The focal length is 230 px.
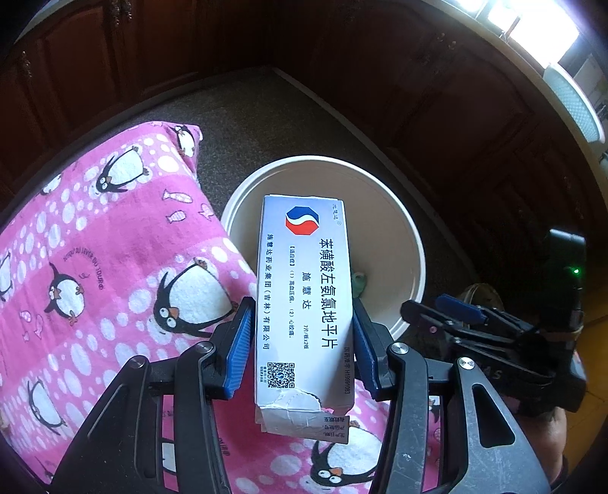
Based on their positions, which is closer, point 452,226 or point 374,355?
point 374,355

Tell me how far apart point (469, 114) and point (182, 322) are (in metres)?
0.90

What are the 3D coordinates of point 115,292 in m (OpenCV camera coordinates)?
(-0.127, 0.030, 0.122)

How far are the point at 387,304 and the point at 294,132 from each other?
888 mm

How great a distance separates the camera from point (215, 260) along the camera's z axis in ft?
0.49

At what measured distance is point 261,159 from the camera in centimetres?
86.5

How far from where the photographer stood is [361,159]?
977mm

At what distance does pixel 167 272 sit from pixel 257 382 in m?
0.09

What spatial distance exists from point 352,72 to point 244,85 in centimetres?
60.3

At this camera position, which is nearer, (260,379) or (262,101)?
(260,379)

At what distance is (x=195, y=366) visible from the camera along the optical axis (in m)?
0.07

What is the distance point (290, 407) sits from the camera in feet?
0.28

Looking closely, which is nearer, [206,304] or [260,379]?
[260,379]

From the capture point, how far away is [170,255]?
0.14 m

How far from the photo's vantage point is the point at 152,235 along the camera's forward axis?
0.466 ft

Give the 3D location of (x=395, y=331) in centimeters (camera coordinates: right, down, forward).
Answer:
(10.9, 9.6, 24.5)

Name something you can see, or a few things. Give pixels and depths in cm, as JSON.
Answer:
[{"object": "pink penguin cloth", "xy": [114, 247], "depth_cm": 13.1}, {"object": "white medicine box", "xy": [304, 304], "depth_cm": 10.5}]

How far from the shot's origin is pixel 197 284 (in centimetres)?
13.8
